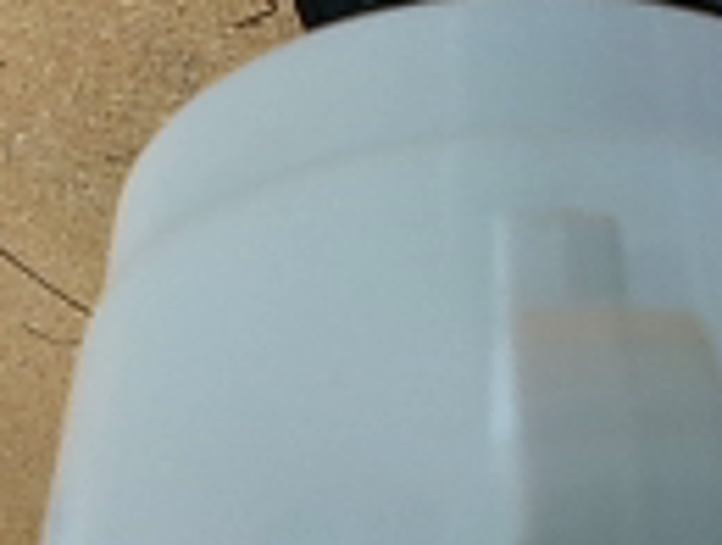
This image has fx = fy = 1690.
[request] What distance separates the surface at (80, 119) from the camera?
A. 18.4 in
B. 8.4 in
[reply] A.
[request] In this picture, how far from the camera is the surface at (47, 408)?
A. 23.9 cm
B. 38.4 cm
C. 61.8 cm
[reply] C.
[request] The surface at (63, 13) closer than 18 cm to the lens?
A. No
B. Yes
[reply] A.
